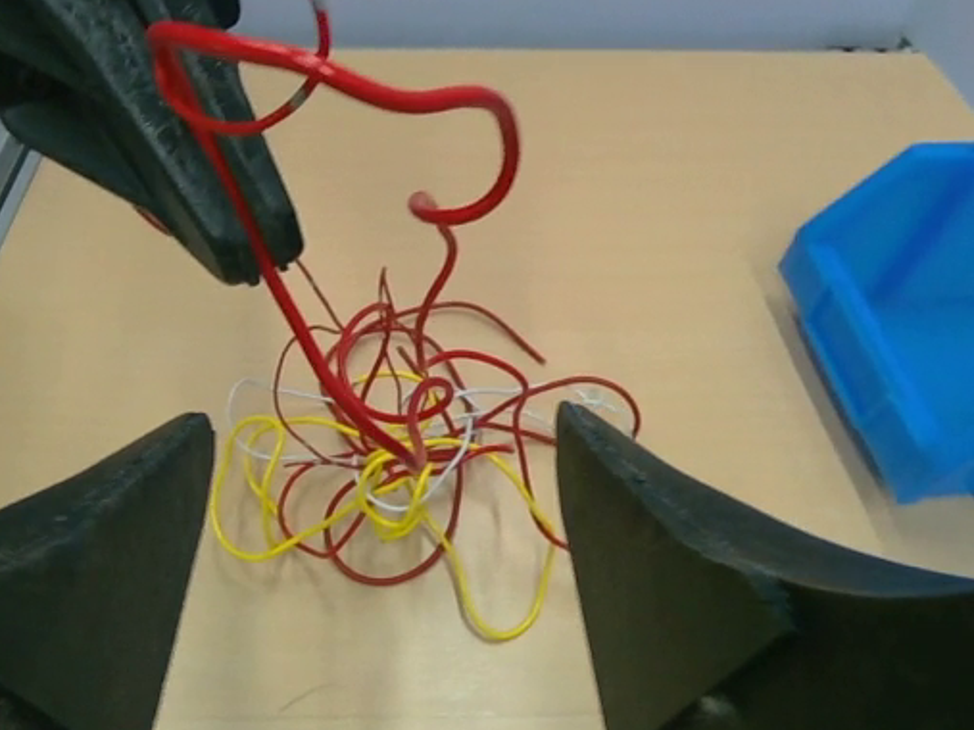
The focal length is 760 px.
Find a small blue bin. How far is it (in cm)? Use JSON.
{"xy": [901, 273], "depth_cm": 43.1}
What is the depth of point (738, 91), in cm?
59.6
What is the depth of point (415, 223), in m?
0.496
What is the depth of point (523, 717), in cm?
31.1
